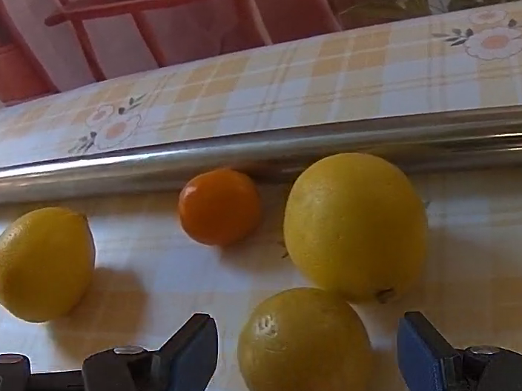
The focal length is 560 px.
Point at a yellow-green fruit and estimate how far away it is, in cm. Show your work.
Position in the image: (355, 220)
Edges: (355, 153), (355, 301)
Span in pixels = 301 − 153 = 148 px
Physical span ≈ 5.4 cm
Distance from the camera = focal length × physical span ÷ span in pixels = 560 × 5.4 ÷ 148 = 20.4 cm
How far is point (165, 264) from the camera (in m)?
0.274
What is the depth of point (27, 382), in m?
0.081
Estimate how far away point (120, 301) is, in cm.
26.8
